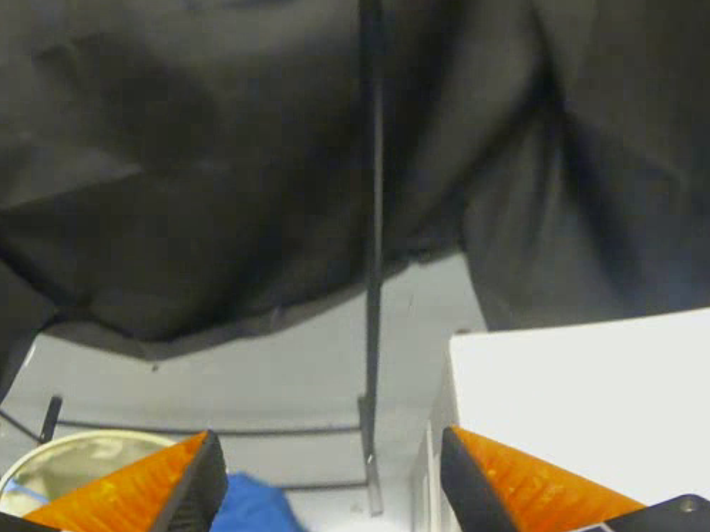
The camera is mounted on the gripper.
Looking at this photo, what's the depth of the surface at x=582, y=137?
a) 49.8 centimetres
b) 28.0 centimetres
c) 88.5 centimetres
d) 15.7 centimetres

c) 88.5 centimetres

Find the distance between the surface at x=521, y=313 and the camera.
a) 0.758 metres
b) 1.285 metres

b) 1.285 metres

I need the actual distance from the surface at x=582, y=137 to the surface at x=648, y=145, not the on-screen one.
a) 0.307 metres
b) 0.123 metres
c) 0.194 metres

c) 0.194 metres

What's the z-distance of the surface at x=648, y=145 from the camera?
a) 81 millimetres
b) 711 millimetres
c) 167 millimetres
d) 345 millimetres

b) 711 millimetres

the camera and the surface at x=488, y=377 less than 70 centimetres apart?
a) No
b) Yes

b) Yes

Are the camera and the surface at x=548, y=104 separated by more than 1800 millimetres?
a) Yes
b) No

b) No

